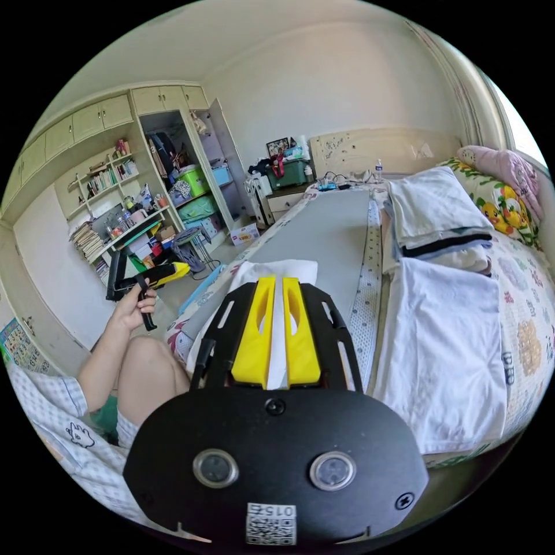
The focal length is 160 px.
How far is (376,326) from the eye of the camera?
0.355 meters

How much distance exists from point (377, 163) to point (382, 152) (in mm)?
451

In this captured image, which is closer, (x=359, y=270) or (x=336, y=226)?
(x=359, y=270)

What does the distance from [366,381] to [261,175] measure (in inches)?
99.18

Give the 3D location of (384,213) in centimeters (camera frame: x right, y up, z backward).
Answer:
(45.7, 31.7, -59.6)

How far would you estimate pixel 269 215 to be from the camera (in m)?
2.333

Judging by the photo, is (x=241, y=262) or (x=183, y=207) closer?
(x=241, y=262)

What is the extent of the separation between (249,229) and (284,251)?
5.842ft

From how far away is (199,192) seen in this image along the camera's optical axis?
2190mm

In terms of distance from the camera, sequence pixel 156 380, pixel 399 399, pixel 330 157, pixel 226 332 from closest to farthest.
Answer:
pixel 226 332
pixel 399 399
pixel 156 380
pixel 330 157

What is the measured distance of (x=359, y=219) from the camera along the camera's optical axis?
0.796 metres

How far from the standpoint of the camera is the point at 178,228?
2.051 metres

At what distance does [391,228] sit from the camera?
0.485m

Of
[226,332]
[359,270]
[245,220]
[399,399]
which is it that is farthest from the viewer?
[245,220]

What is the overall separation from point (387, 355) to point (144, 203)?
2977 mm

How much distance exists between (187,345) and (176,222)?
7.387 feet

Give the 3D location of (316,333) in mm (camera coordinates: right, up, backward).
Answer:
(18, -24, -79)

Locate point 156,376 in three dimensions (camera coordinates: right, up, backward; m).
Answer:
(-0.354, -0.261, -0.349)

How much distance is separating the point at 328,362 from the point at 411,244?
0.493 meters

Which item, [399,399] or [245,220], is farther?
[245,220]

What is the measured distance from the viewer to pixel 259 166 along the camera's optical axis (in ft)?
6.476

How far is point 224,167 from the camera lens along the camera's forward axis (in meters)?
2.455

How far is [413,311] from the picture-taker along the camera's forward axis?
0.297m
